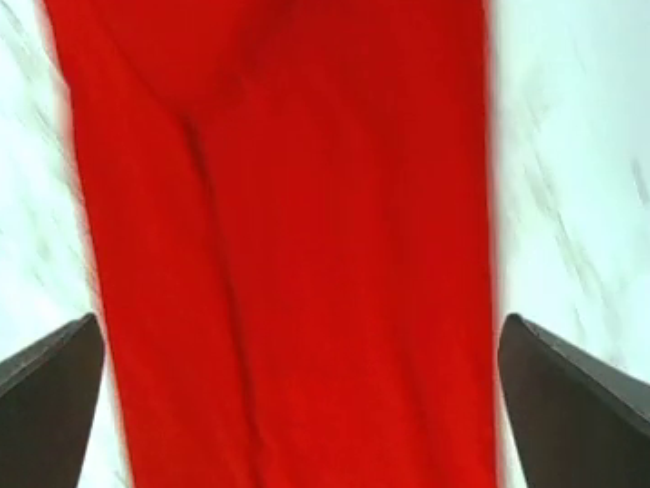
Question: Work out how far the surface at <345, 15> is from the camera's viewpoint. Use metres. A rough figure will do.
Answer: approximately 0.33 metres

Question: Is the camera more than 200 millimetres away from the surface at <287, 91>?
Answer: yes

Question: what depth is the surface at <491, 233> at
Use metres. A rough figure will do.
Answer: approximately 0.32 metres

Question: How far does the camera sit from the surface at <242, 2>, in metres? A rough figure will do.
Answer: approximately 0.35 metres

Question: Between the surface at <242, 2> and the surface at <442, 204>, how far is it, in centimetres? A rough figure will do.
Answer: approximately 14 centimetres

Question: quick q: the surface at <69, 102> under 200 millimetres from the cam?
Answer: no

